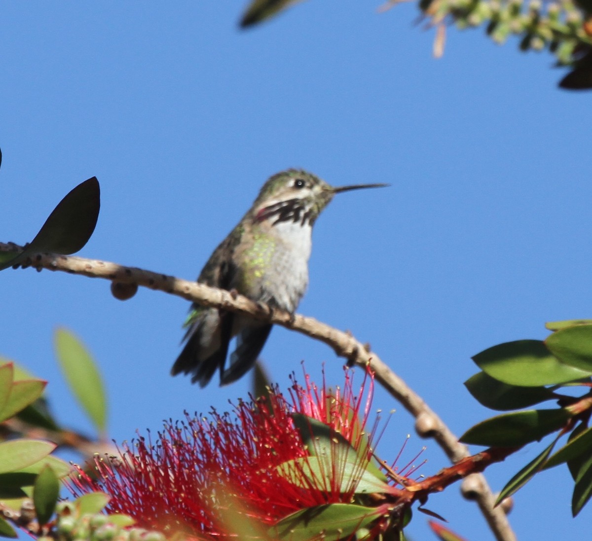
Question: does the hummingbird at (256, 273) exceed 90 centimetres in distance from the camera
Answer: no

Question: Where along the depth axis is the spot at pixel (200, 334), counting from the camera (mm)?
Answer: 368 millimetres

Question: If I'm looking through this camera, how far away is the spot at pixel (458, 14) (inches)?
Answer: 7.5 inches

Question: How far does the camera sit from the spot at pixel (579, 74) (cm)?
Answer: 18.5 centimetres

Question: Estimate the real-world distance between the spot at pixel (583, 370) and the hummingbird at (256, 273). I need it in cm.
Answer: 18.4 centimetres

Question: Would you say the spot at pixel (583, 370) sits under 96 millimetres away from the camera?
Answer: no

